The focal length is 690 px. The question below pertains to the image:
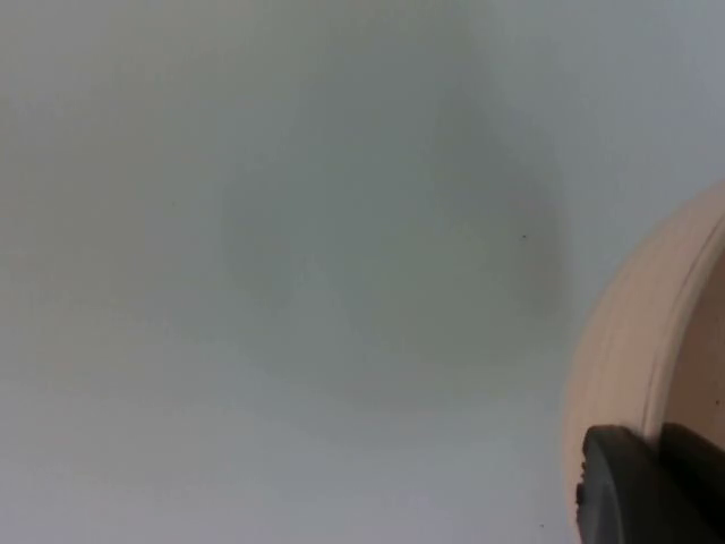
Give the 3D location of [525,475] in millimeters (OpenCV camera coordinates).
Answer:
(67, 81, 294)

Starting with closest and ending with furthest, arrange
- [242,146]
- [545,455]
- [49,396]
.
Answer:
[49,396]
[242,146]
[545,455]

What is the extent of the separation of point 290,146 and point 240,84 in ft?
0.098

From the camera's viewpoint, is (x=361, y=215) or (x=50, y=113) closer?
(x=50, y=113)

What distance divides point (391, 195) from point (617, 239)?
4.30 inches

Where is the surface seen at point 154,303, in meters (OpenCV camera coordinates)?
(-0.078, 0.007, 0.255)

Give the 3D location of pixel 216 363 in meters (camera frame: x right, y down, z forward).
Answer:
(-0.056, 0.029, 0.260)

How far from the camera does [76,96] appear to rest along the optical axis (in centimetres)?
25.2

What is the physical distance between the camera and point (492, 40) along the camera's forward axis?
0.305 m

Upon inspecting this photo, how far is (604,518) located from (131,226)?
0.200 m

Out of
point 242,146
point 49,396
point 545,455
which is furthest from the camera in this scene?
point 545,455

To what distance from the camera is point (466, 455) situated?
0.287 metres

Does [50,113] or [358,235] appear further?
[358,235]

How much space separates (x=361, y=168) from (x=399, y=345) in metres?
0.074

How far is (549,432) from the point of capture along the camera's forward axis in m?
0.299

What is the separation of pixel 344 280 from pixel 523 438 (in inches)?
4.03

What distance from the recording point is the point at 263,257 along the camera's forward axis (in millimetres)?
268

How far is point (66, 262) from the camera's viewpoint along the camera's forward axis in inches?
9.71

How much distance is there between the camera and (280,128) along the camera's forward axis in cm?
27.3

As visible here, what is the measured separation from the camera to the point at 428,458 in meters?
0.282

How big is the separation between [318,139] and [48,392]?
136 millimetres

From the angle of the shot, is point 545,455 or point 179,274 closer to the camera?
point 179,274

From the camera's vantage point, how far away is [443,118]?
0.295m
